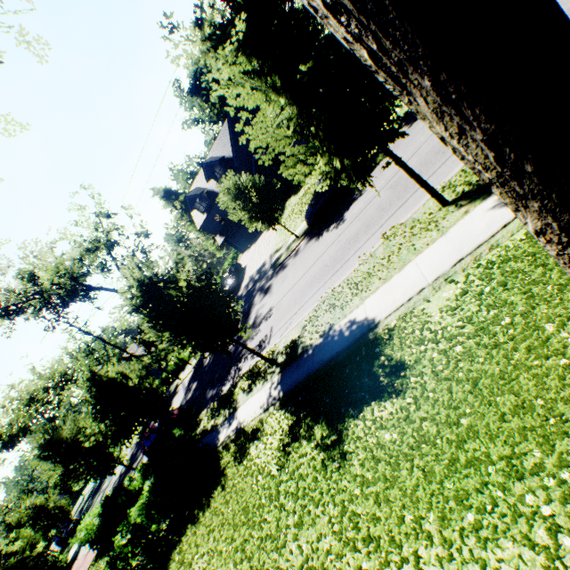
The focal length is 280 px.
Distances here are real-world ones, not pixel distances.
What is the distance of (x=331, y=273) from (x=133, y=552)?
11.2 m

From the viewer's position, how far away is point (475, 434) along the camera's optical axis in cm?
354

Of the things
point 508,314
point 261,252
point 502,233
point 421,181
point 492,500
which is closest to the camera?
point 492,500

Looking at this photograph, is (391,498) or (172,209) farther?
(172,209)

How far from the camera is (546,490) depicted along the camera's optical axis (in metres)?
2.71

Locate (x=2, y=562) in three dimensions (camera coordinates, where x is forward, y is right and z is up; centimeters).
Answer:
(2170, -2153, -2113)

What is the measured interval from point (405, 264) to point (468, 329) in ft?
9.73

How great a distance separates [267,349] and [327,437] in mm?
7202

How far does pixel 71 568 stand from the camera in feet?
75.3

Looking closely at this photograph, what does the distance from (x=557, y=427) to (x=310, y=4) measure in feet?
13.6

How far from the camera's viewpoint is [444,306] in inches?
214

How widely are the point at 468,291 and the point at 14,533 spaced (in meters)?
38.2

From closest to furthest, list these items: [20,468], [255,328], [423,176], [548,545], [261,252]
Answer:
[548,545] → [423,176] → [255,328] → [261,252] → [20,468]

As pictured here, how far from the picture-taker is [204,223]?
39.4 m

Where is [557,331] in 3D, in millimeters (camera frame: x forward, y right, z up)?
(3523, 3375, -578)

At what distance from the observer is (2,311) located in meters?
25.8

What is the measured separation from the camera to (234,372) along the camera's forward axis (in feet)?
50.2

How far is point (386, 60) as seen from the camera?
3.84 ft

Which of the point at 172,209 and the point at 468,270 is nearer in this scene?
the point at 468,270

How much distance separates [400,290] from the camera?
694 cm

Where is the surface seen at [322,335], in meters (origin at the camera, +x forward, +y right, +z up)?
(9.00, 1.20, -1.59)

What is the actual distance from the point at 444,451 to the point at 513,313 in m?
2.18

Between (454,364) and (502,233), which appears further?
(502,233)
